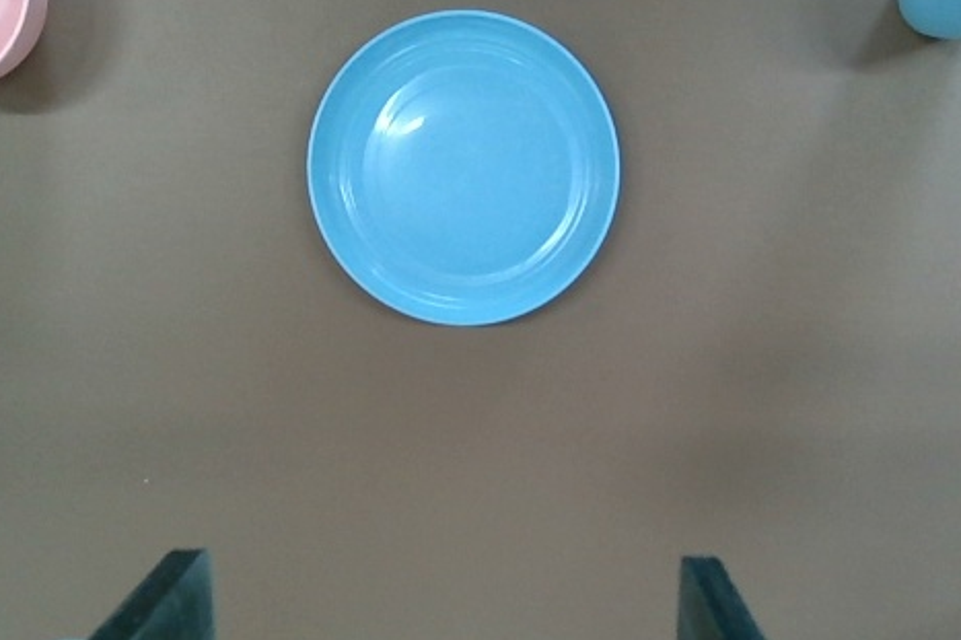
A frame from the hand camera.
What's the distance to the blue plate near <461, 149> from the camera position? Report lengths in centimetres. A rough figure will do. 53
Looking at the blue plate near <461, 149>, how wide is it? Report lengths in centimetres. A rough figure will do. 20
